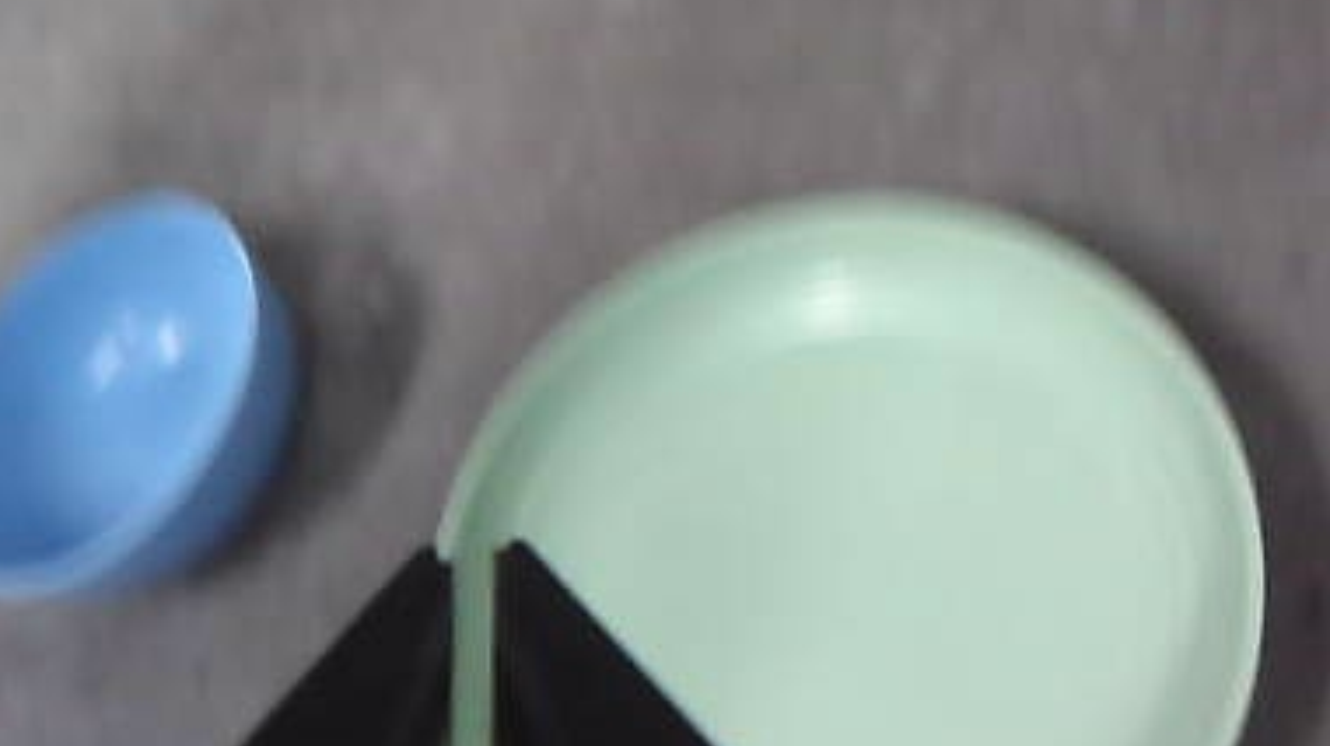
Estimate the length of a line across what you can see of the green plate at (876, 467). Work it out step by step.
Real span ~ 19.2 cm
Opposite edges: (459, 479), (1256, 656)
Span in the image = sqrt((1256 - 459)**2 + (656 - 479)**2) = 816 px
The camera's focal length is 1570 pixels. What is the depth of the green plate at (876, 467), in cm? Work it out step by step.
Distance from the camera = focal length * real span / span in the image = 1570 * 19.2 / 816 = 36.9 cm
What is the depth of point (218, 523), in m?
0.472
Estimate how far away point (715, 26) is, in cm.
50.7
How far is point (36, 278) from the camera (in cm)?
55.4
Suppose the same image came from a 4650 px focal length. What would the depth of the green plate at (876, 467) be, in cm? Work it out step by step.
Distance from the camera = focal length * real span / span in the image = 4650 * 19.2 / 816 = 109.4 cm
